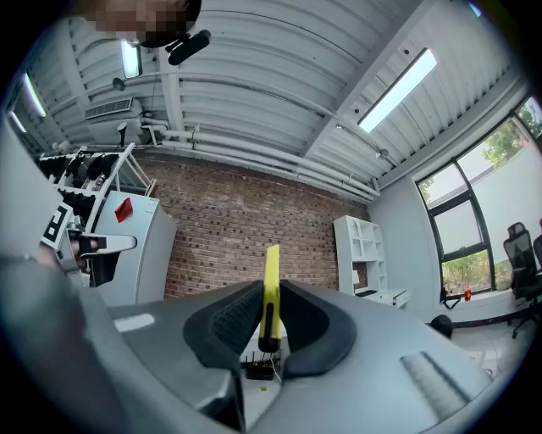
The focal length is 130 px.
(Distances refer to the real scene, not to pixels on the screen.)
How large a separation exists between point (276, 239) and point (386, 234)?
7.438 ft

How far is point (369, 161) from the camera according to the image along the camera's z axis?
1945 millimetres

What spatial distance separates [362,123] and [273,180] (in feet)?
4.527

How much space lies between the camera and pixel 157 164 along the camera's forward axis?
136.0 cm

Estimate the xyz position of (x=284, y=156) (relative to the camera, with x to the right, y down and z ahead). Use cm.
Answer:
(16.6, -78.9, 157.4)

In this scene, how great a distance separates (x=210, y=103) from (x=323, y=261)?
8.549 feet

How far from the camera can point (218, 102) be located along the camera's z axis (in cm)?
120.7

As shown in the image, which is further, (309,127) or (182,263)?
(309,127)

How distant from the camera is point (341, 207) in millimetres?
2274

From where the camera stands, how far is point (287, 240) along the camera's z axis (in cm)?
163.4

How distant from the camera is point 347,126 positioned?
1.430 meters

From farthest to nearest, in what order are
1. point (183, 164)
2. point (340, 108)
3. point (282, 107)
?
point (183, 164) > point (282, 107) > point (340, 108)

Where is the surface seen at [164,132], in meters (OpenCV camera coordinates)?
(-1.314, -1.029, 1.118)

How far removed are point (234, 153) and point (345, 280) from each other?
225.7 cm

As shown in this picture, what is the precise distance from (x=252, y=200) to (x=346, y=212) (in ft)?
5.975

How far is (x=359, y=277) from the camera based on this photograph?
1.789 m

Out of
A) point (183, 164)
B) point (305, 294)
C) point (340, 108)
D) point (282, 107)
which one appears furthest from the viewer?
point (183, 164)

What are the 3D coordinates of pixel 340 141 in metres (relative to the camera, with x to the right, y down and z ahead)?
(1.067, -1.165, 1.688)

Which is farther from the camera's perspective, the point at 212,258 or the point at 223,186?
the point at 223,186

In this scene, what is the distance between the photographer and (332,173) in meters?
1.799

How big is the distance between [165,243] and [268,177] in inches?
61.38

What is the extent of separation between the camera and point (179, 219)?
126.2cm
